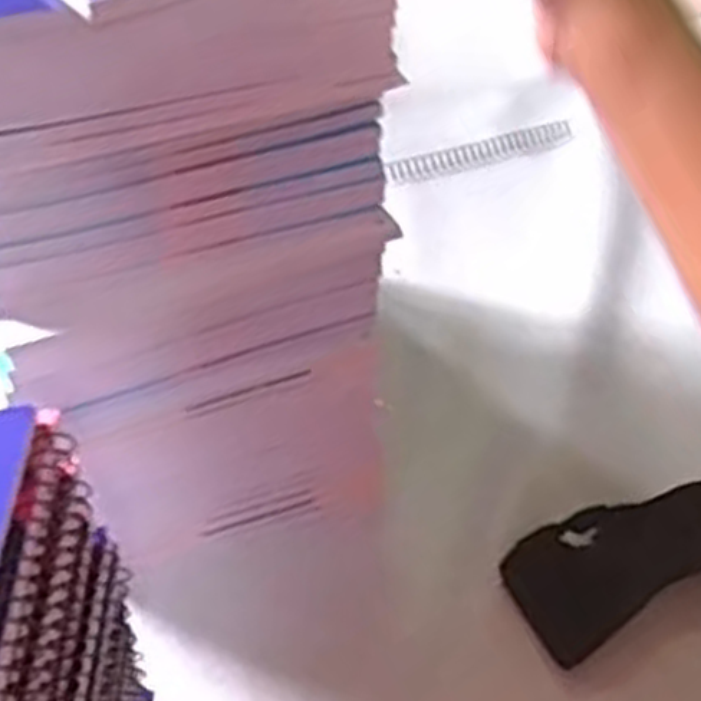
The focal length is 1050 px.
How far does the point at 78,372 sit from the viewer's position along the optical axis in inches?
16.33

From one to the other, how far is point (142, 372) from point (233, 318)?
39 millimetres

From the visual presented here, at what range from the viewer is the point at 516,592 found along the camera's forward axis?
19.02 inches

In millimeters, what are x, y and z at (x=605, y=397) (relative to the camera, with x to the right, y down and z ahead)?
(139, 26, 568)

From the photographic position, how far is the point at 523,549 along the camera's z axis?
493 millimetres

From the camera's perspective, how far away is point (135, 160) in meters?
0.375

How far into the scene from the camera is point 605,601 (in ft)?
1.560

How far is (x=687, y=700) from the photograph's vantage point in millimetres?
450

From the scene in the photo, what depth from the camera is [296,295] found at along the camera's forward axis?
43.8cm

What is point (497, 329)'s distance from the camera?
62.3cm

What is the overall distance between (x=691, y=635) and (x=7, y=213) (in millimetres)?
327

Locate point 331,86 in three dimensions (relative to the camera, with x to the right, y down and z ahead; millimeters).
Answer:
(-7, -96, 378)

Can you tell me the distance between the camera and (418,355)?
597 mm

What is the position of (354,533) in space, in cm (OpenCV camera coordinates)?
(0.4, 8.5, 52.2)
